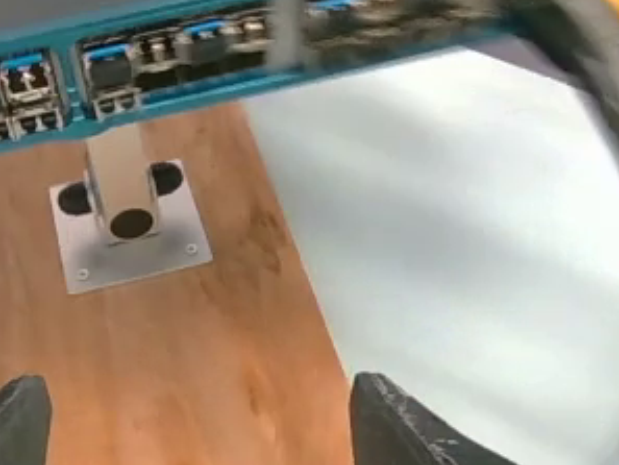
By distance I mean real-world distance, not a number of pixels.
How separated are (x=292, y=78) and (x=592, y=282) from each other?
360 mm

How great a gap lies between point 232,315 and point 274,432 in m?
0.08

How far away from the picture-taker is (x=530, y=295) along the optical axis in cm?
55.2

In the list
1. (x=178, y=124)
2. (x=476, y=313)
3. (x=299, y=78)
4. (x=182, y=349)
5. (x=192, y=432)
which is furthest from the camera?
(x=178, y=124)

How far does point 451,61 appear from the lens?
693mm

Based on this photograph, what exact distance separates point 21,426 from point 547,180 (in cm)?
54.1

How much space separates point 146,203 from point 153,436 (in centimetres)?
13.9

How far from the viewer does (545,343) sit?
20.81 inches

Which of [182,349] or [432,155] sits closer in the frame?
[182,349]

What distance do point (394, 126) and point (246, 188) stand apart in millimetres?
136

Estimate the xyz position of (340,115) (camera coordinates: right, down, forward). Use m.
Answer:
(0.022, -0.089, 0.648)

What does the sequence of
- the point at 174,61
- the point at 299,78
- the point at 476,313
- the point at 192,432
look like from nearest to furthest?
1. the point at 174,61
2. the point at 299,78
3. the point at 192,432
4. the point at 476,313

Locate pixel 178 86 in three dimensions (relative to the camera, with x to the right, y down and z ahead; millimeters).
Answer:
(-40, -44, 248)

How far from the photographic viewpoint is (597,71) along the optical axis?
0.26 metres

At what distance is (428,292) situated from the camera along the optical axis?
0.55 meters

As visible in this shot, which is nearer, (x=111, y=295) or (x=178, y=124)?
(x=111, y=295)

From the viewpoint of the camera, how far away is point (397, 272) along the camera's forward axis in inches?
21.93

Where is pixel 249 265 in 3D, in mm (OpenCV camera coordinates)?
(-41, 22, 537)

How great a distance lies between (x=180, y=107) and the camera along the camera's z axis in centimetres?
25.5

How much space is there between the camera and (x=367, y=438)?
0.14 metres

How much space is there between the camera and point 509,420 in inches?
19.42

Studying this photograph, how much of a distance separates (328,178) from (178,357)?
0.19 metres

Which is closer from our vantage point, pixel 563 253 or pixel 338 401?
pixel 338 401
